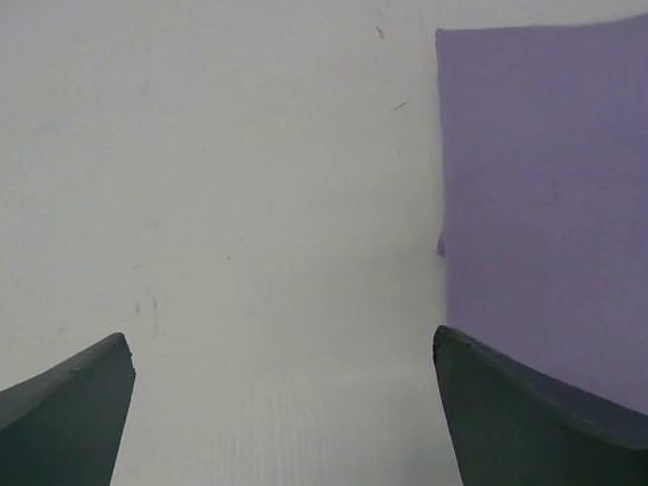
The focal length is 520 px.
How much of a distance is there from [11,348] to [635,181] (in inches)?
18.25

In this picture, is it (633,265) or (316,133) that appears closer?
(633,265)

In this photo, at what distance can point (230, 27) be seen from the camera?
1.491 feet

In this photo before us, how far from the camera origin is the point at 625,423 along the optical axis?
8.0 centimetres

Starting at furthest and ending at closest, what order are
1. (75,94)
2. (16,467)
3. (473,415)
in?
(75,94) > (473,415) > (16,467)

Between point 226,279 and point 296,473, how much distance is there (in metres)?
0.139

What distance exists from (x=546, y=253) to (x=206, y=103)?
0.291m

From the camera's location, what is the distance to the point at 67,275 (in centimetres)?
42.7

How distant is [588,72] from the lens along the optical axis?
0.295 meters

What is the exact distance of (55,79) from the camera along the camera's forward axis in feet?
1.735

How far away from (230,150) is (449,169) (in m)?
0.179

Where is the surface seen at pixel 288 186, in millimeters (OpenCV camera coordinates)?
(-26, -40, 374)

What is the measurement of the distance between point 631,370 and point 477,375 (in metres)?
0.164

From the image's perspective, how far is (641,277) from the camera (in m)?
0.250

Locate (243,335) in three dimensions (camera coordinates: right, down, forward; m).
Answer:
(-0.055, 0.062, 0.347)

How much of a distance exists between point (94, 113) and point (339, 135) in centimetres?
25.7

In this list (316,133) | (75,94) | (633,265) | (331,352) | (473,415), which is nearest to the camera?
(473,415)

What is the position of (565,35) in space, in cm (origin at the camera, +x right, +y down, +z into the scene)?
(13.4, -11.5, 30.8)

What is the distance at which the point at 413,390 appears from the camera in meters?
0.296

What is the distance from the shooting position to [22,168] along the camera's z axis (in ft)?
1.643

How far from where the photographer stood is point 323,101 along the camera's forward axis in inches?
15.35

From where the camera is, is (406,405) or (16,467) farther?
(406,405)

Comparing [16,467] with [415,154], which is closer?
[16,467]
